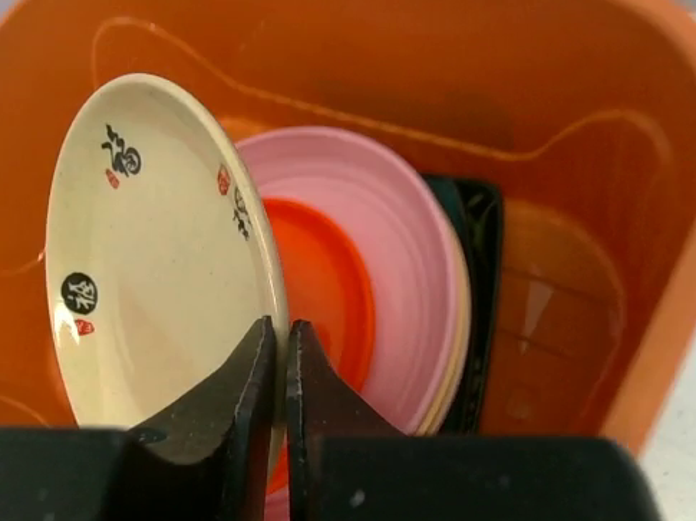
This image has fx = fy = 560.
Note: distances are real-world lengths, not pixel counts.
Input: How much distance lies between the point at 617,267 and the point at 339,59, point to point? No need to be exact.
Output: ~17 cm
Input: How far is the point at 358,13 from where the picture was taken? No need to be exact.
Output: 25 cm, roughly.
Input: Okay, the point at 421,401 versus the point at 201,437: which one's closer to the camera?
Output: The point at 201,437 is closer to the camera.
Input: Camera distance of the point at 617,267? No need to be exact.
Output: It's 27 cm away.
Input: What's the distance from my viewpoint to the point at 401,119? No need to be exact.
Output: I'd estimate 31 cm.
